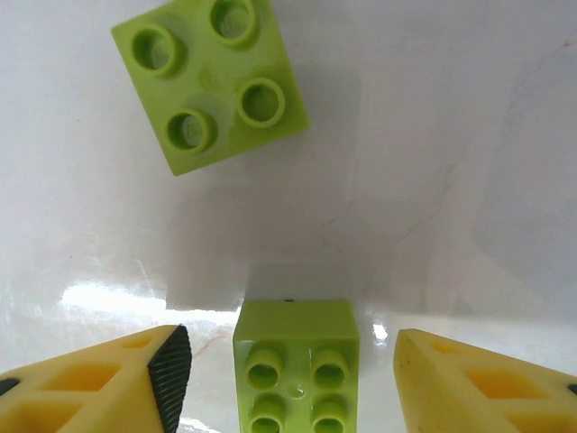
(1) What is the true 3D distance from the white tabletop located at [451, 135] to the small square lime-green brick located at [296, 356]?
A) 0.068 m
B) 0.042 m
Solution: A
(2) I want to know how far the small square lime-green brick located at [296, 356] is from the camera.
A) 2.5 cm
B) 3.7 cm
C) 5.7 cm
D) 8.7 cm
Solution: D
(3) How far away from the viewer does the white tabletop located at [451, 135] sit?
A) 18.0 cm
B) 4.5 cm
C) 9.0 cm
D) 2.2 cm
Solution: C
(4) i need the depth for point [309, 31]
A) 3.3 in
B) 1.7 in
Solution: A
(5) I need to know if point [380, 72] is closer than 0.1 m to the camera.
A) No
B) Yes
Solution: B
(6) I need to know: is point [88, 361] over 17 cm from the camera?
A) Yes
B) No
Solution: B
